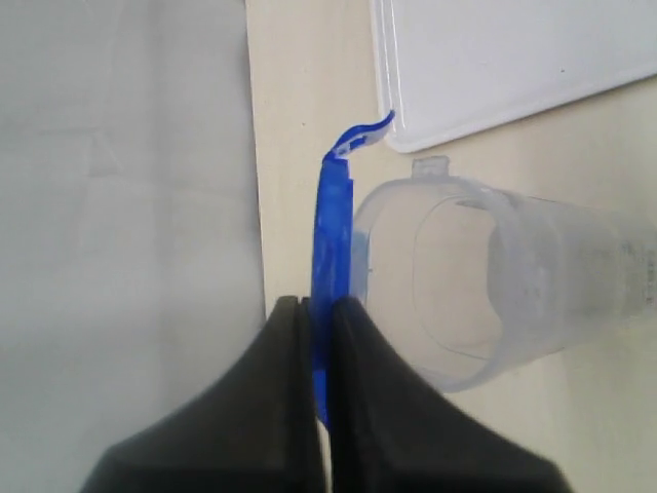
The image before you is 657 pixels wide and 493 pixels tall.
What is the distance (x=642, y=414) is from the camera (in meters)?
0.27

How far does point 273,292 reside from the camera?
542mm

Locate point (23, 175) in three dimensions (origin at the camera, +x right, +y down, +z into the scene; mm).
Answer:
(-259, -41, 436)

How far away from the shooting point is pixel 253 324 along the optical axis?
540mm

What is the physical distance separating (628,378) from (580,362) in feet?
0.09

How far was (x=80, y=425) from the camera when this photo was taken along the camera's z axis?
1.398ft

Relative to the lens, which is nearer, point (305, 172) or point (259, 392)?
point (259, 392)

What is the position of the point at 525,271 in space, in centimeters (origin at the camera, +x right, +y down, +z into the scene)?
(6.3, 1.5, 16.1)

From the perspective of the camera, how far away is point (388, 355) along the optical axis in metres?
0.09

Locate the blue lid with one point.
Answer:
(332,231)

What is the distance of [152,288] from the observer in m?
0.48

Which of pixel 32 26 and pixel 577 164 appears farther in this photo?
pixel 32 26

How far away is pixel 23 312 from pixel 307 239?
24.9cm

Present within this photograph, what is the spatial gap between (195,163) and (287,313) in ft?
1.47

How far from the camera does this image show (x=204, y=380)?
0.50 metres

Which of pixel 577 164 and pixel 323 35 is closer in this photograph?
pixel 577 164

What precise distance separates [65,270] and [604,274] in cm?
41.2

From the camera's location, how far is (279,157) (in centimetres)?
53.4
